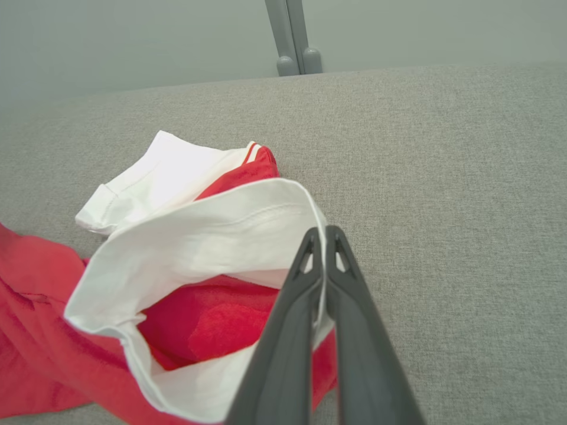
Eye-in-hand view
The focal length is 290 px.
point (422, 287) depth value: 17.3 centimetres
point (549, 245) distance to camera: 16.9 centimetres
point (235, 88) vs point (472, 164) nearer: Point (472, 164)
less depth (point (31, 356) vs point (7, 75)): Point (31, 356)
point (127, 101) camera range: 38.6 centimetres
